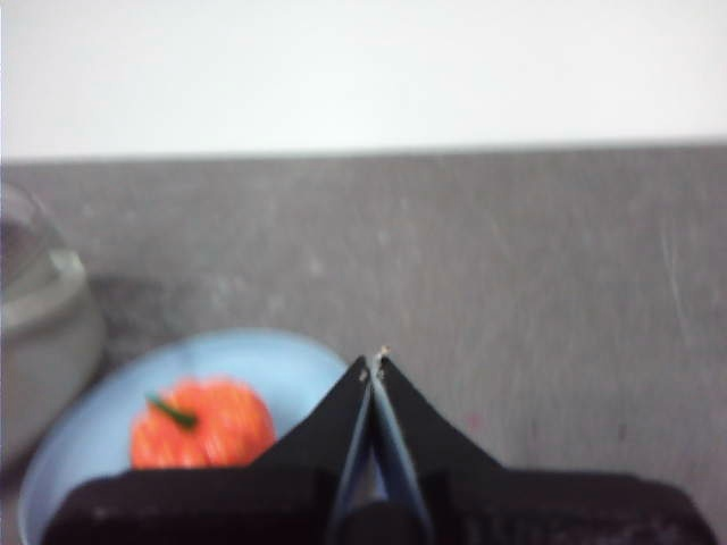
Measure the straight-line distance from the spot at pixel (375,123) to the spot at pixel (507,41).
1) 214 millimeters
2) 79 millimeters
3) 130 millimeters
1
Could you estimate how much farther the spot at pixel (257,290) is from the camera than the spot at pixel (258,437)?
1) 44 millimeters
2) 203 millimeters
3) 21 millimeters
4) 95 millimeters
2
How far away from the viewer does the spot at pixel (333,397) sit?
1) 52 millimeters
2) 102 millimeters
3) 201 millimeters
2
